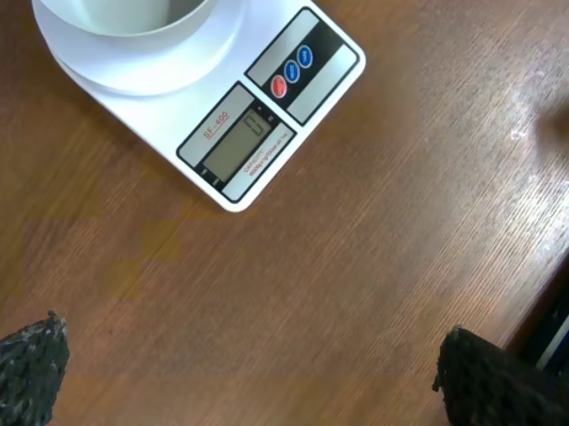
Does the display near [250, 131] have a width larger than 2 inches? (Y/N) N
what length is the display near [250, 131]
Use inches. Approximately 2.0 inches
